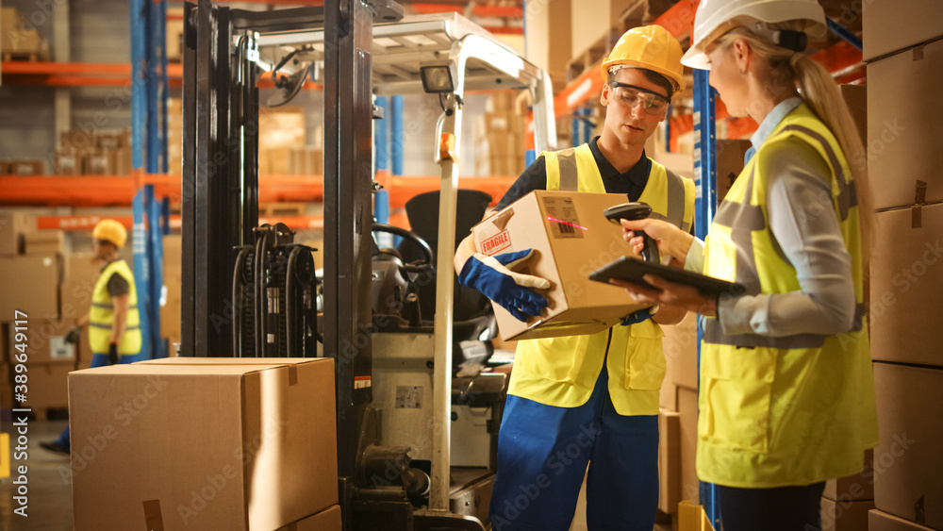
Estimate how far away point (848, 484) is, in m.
2.918
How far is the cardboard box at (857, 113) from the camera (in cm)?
285.2
